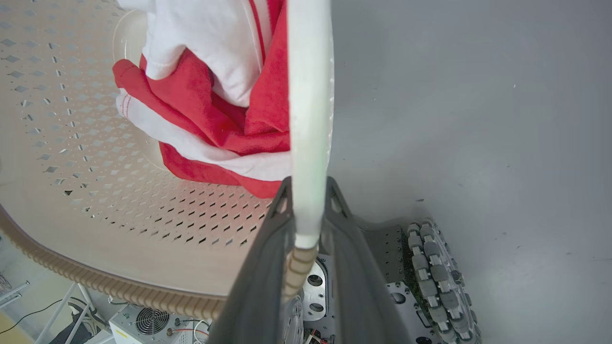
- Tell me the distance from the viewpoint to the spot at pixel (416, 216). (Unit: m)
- Approximately 0.454 metres.
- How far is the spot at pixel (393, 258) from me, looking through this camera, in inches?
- Approximately 15.4 inches.
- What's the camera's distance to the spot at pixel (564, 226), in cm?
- Approximately 38.3 centimetres.
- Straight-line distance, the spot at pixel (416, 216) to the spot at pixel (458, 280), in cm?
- Approximately 13.0 centimetres.
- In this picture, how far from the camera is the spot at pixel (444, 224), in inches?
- Approximately 17.5 inches.
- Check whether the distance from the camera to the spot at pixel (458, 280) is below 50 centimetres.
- Yep.
